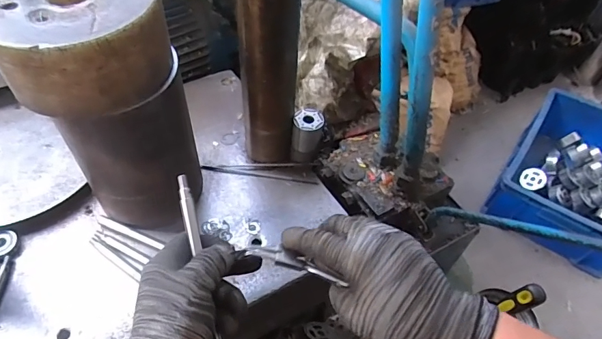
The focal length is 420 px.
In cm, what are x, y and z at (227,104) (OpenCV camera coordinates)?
(-11.4, -9.8, 64.0)

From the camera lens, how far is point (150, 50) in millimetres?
347

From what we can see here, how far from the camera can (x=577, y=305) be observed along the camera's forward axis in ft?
3.049

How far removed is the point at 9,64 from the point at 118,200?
184mm

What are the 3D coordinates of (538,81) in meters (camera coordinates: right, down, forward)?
(0.754, -0.277, 1.435)

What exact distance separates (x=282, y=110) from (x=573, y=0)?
1.349 meters

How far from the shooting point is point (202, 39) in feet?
2.594

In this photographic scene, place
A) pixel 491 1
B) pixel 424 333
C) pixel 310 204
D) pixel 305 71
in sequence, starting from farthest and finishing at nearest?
pixel 491 1 → pixel 305 71 → pixel 310 204 → pixel 424 333

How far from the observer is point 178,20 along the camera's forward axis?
76.8 centimetres

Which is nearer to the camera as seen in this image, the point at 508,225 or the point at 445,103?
the point at 508,225

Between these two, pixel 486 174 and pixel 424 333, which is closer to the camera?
pixel 424 333

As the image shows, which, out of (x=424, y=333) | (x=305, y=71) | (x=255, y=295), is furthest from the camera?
(x=305, y=71)

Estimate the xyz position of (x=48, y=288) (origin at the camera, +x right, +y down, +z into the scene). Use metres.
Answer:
(-0.280, 0.132, 0.433)

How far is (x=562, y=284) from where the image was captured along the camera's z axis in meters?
0.956

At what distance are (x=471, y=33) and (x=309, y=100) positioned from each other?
82.4 centimetres

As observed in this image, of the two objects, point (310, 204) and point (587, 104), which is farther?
point (587, 104)

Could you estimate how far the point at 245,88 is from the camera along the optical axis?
494 millimetres

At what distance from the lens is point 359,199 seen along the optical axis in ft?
2.118

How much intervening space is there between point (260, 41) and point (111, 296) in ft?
1.029

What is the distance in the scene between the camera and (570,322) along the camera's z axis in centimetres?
90.8

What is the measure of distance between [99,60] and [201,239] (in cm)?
16.7

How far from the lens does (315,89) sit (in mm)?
719

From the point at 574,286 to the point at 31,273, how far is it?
1.055 m
